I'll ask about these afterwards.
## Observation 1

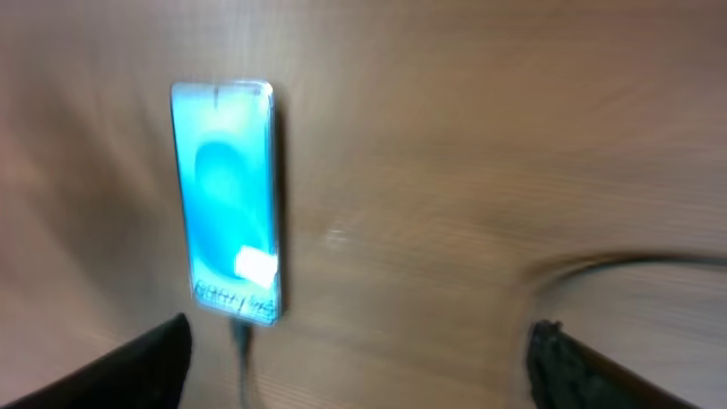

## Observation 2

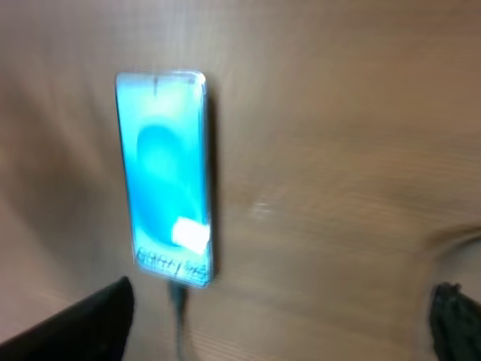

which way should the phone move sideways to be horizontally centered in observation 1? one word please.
Right
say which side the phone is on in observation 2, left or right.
Left
